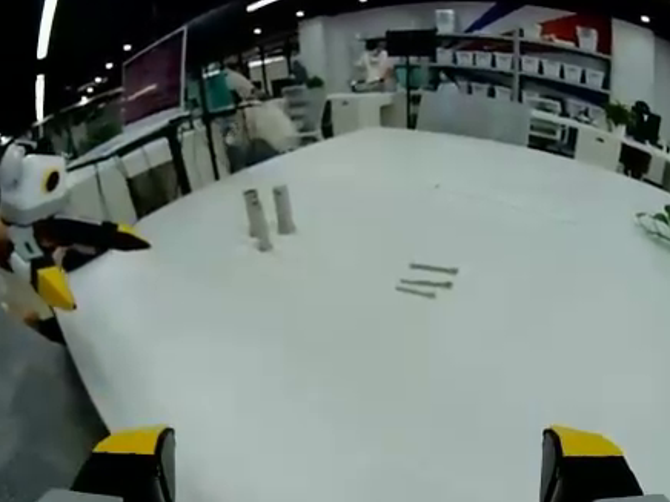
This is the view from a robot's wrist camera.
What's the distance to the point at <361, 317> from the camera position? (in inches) 11.2 inches
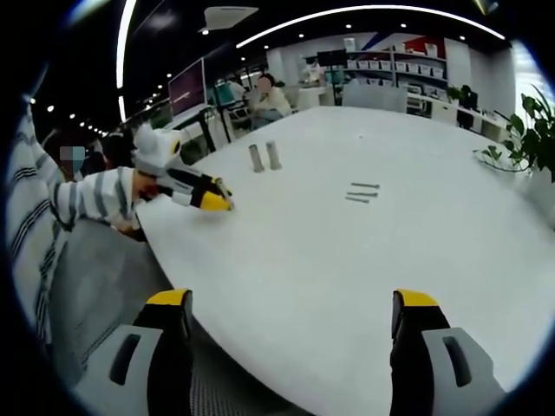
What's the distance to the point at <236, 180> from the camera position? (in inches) 16.3 inches
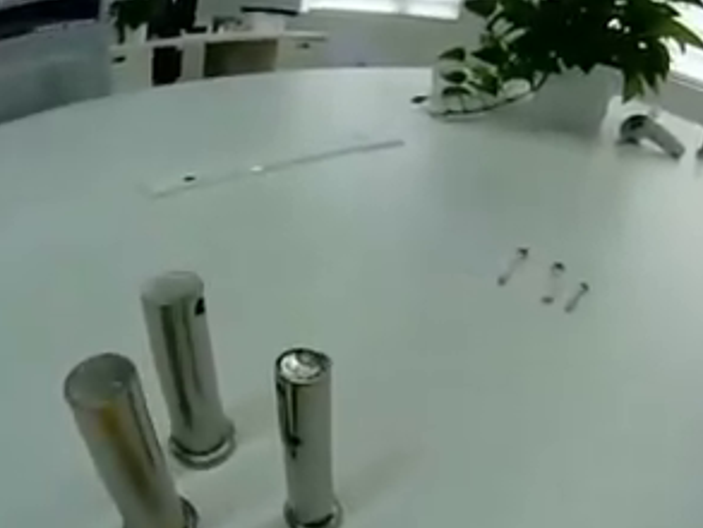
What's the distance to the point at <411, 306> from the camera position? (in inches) 10.2 inches
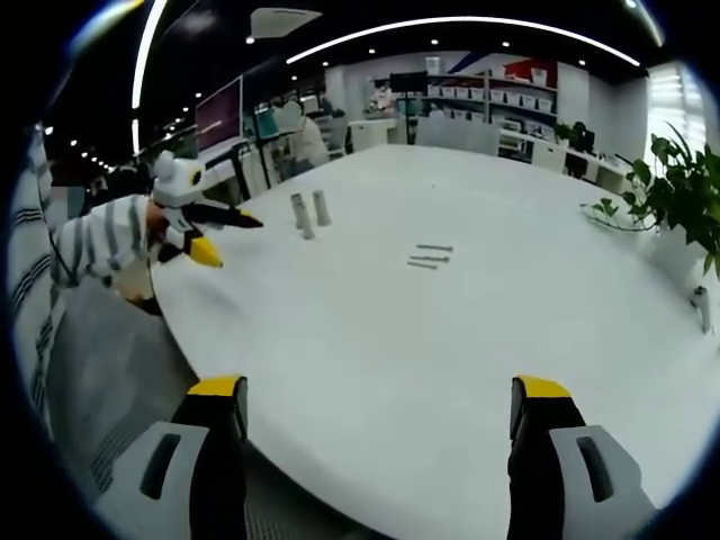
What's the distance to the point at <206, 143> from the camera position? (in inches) 26.0 inches
